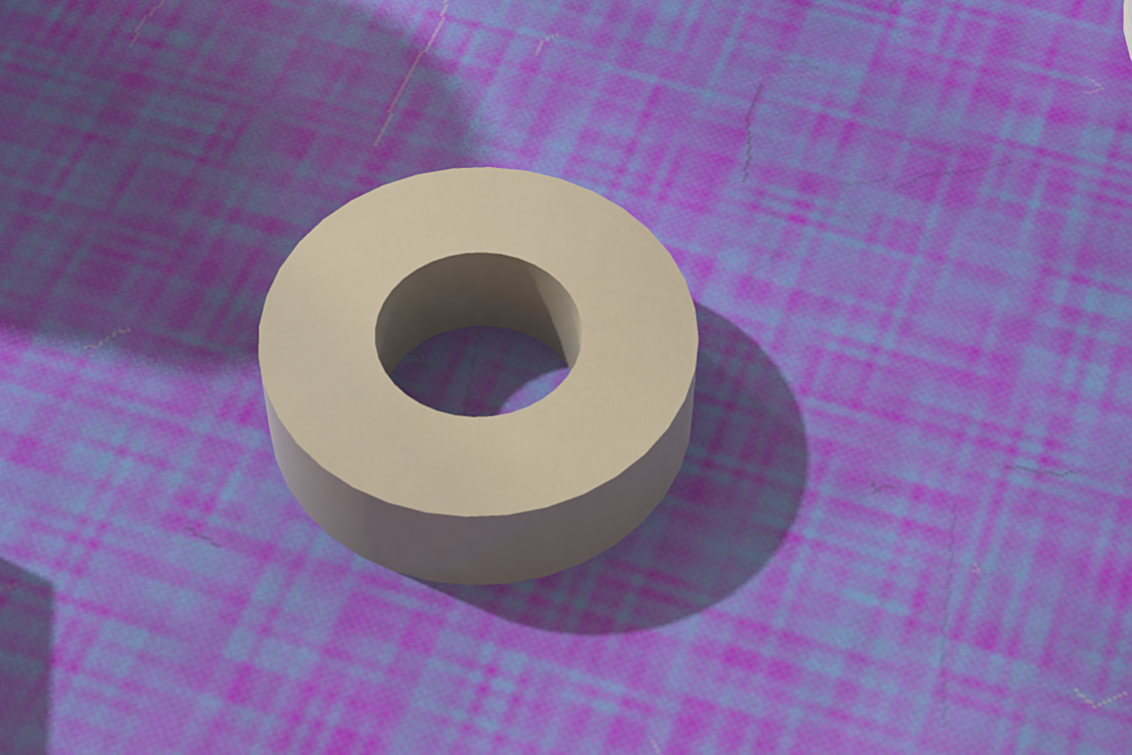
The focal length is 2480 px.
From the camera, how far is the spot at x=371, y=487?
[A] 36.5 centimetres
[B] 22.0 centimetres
A

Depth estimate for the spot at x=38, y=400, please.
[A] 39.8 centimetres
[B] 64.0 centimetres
A

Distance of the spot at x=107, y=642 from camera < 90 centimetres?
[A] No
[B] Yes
B

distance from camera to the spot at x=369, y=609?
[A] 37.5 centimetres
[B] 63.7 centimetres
A

